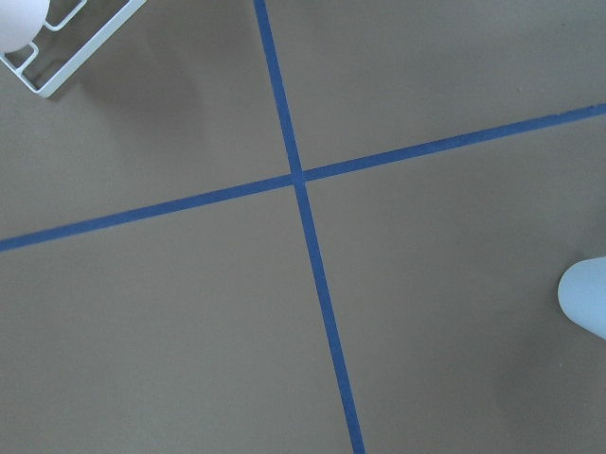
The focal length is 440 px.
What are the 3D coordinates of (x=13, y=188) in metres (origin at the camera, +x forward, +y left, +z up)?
(0.390, 0.257, 0.036)

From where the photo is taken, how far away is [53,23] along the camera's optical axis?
389 millimetres

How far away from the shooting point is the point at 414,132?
1.266 ft

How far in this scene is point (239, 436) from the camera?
1.253ft

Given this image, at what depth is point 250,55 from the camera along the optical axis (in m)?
0.390

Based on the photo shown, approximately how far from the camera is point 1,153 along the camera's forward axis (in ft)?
1.282

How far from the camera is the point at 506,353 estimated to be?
1.248 ft

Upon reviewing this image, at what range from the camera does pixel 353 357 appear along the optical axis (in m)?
0.382

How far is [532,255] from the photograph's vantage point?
38.2cm

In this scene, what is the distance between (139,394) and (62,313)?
0.323 feet

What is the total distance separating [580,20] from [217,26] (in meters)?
0.321

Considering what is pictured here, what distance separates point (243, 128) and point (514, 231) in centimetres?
25.3

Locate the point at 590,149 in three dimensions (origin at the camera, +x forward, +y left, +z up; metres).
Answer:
(0.383, -0.250, 0.070)

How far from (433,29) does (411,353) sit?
0.284 m

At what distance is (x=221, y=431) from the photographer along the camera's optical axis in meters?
0.382

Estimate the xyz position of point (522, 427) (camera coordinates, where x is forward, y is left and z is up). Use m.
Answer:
(0.379, -0.189, -0.171)

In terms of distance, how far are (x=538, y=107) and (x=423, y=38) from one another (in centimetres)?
11.7

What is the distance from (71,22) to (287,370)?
0.362 metres
